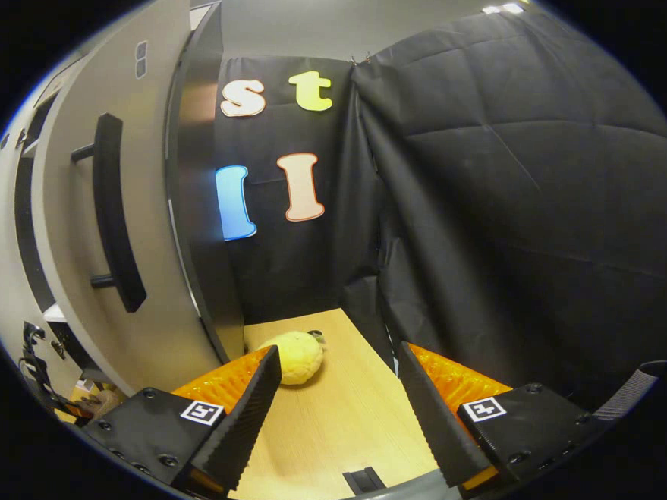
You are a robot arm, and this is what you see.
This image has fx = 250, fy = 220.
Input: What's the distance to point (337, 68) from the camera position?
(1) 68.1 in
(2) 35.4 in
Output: (2)
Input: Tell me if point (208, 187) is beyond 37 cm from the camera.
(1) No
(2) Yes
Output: (2)
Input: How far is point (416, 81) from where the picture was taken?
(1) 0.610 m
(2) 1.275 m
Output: (1)
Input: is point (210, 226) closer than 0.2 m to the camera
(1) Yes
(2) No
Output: (2)
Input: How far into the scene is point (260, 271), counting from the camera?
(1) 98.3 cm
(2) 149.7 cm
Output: (1)
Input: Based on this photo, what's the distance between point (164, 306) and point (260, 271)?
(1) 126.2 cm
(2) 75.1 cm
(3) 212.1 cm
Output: (2)
